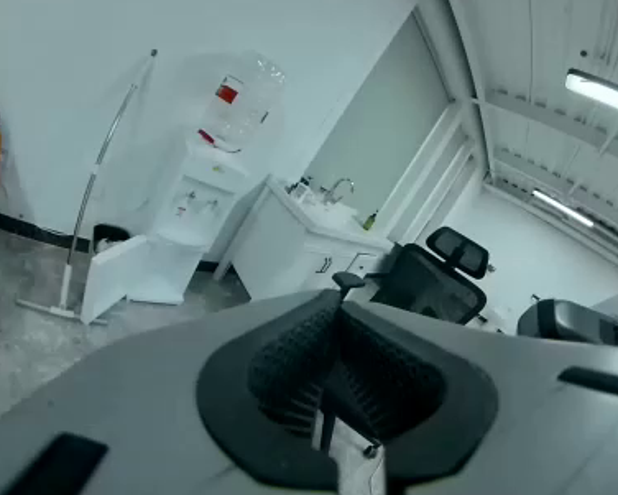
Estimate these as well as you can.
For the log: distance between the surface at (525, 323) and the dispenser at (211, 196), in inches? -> 44.7 in or so.
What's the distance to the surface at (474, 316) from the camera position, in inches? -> Approximately 43.3 in.
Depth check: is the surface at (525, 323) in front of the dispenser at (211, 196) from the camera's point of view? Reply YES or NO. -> YES
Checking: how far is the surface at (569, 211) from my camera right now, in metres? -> Roughly 2.767 m.
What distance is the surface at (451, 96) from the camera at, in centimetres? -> Close to 230.1 cm.
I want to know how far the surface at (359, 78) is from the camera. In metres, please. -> Looks like 1.349 m.
